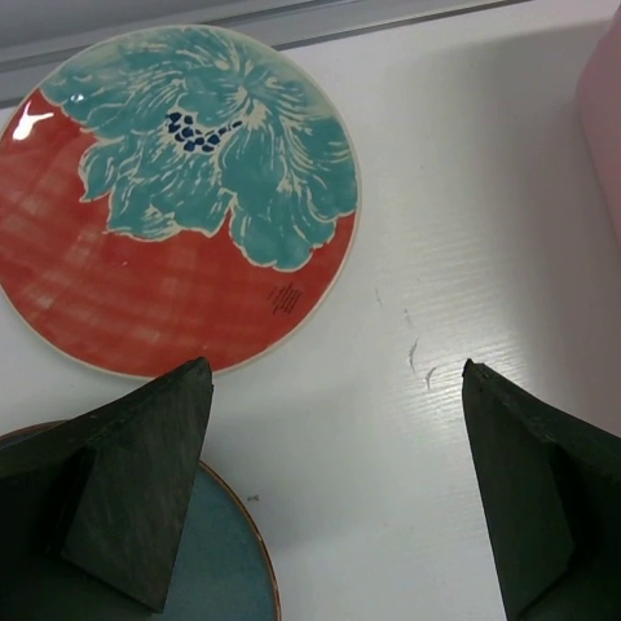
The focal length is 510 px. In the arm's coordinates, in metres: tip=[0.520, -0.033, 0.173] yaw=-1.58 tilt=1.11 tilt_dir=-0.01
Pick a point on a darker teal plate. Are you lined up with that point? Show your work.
Darker teal plate: pixel (230, 562)
Where the gripper would land if it went straight down: (346, 405)
Gap right in the picture ≈ -0.061 m
Gap up in the picture ≈ -0.083 m
Picture right, in the arm's axes = (cos(yaw), sin(yaw)) = (cos(-1.58), sin(-1.58)) = (-0.009, -1.000)
Picture up, in the arm's axes = (-sin(yaw), cos(yaw)) = (1.000, -0.009)
Move = gap right × picture right + gap up × picture up = -0.061 × (-0.009, -1.000) + (-0.083) × (1.000, -0.009) = (-0.082, 0.062) m
New position = tip + move = (0.520, -0.033) + (-0.082, 0.062) = (0.438, 0.029) m
Length of the move = √((-0.082)² + 0.062²) = 0.103 m
Lined up (within 0.02 m)? 0.103 ≥ 0.02, so no
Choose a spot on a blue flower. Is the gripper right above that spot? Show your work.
Blue flower: pixel (199, 162)
Where the gripper would land if it went straight down: (346, 405)
Gap right in the picture ≈ -0.089 m
Gap up in the picture ≈ 0.146 m
Picture right, in the arm's axes = (cos(yaw), sin(yaw)) = (cos(-1.58), sin(-1.58)) = (-0.009, -1.000)
Picture up, in the arm's axes = (-sin(yaw), cos(yaw)) = (1.000, -0.009)
Move = gap right × picture right + gap up × picture up = -0.089 × (-0.009, -1.000) + 0.146 × (1.000, -0.009) = (0.147, 0.088) m
New position = tip + move = (0.520, -0.033) + (0.147, 0.088) = (0.667, 0.055) m
Length of the move = √(0.147² + 0.088²) = 0.171 m
Lined up (within 0.02 m)? 0.171 ≥ 0.02, so no
